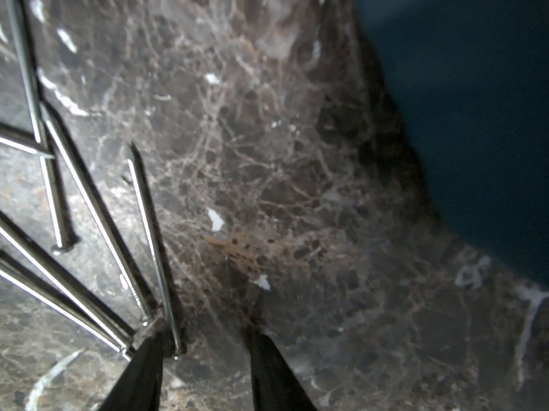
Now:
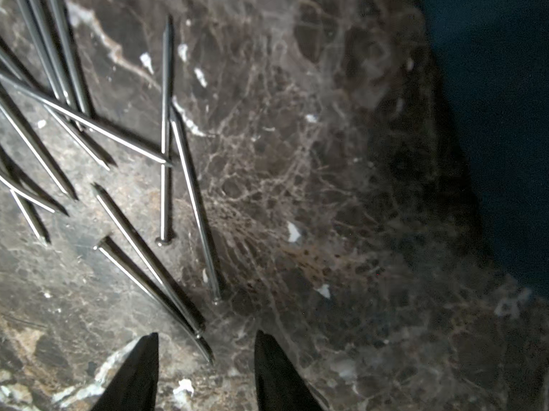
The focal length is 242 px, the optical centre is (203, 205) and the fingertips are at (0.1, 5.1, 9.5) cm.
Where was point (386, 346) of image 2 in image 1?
[341, 335]
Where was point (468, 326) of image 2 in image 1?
[427, 302]
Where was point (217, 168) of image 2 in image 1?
[111, 153]
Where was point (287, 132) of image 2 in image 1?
[186, 99]
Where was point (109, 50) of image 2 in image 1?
out of view
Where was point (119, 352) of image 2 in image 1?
[45, 377]
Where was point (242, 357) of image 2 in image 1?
[184, 365]
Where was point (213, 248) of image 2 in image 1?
[125, 249]
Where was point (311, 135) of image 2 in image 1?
[216, 100]
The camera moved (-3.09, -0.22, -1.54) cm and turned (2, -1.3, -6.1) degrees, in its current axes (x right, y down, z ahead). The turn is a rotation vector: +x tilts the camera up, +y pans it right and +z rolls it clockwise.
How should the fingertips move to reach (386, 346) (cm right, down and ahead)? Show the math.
Match in image 1: (341, 335)
Lens distortion: small
Without the rotation = (341, 335) rotated by (-2, 1.3, 6.1) degrees = (336, 363)
Disparity in x = 336 - 386 = -50 px
Pixels from centre = 336 - 203 = 133 px
Depth = (focal length · move right - pixels from centre · move ahead) / disparity = (242 · (-3.09) - 133 · (-1.54)) / (-50) = (-747.78 - (-204.82)) / (-50) = -542.96 / (-50) = 10.9 cm
Right of the camera ≈ 8.3 cm
Down from the camera ≈ 6.0 cm
Offset = (right, down, depth) - fingertips = (8.3, 6.0, 10.9) - (0.1, 5.1, 9.5) = (8.2, 0.9, 1.4) cm
If I closed now, would that point be between the fingertips? no
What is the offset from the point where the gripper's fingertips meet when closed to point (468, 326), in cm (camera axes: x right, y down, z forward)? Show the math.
Match in image 1: (427, 302)
Lens distortion: small
Without the rotation = (427, 302) rotated by (-2, 1.3, 6.1) degrees = (429, 339)
Disparity in x = 429 - 468 = -39 px
Pixels from centre = 429 - 203 = 226 px
Depth = (focal length · move right - pixels from centre · move ahead) / disparity = (242 · (-3.09) - 226 · (-1.54)) / (-39) = (-747.78 - (-348.04)) / (-39) = -399.74 / (-39) = 10.2 cm
Right of the camera ≈ 11.2 cm
Down from the camera ≈ 4.8 cm
Offset = (right, down, depth) - fingertips = (11.2, 4.8, 10.2) - (0.1, 5.1, 9.5) = (11.1, -0.3, 0.7) cm
If I closed now, would that point be between the fingertips? no
